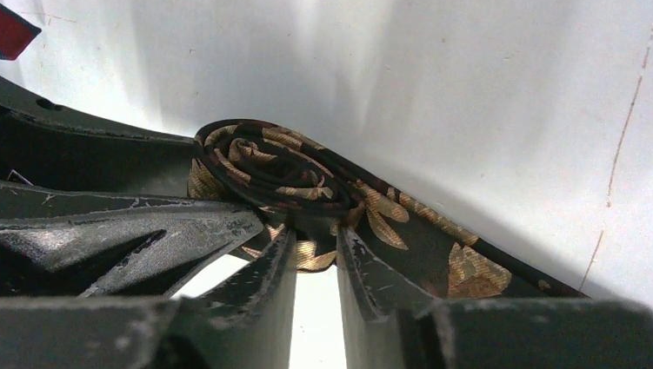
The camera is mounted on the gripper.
What's the distance from my viewpoint to pixel <196, 290> (cm)? Answer: 24.2 centimeters.
What's the distance to pixel <329, 218> from the camera position (cm)? Answer: 13.4 centimeters.
Along the viewing direction, how far away is pixel <471, 235> (cm)? Answer: 13.4 centimeters.
how far is pixel <471, 235> from pixel <391, 123> in real life
Measure in cm. Answer: 5.0 centimeters.
Is pixel <395, 62> farther from the camera than pixel <13, 49>, or is it the other way around? Answer: Pixel <13, 49>.
Distance, pixel <542, 183> to pixel <395, 62> (cm)? Answer: 6.4 centimeters.
Give the 3D distance separating pixel <196, 290> and pixel <329, 218>. Measure in cm. Answer: 15.0 centimeters.
I'd like the distance from the camera to pixel <542, 183>. Measure in cm. Answer: 12.2 centimeters.
